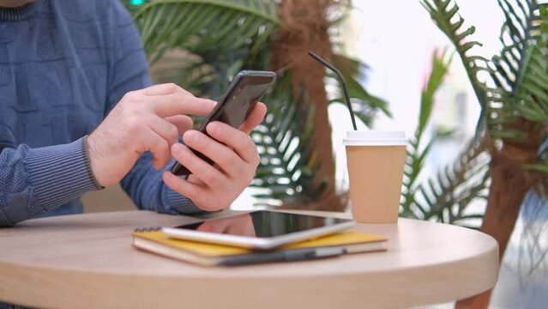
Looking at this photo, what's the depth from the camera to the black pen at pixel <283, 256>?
approximately 109.4 cm

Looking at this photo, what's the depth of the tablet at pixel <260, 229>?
approximately 114.9 cm

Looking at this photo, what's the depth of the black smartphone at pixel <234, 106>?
approximately 127.9 cm

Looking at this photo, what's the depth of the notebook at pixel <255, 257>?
approximately 107.9 cm

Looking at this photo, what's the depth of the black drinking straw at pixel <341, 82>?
approximately 148.9 cm

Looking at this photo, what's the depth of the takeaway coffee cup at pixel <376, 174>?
approximately 139.1 cm

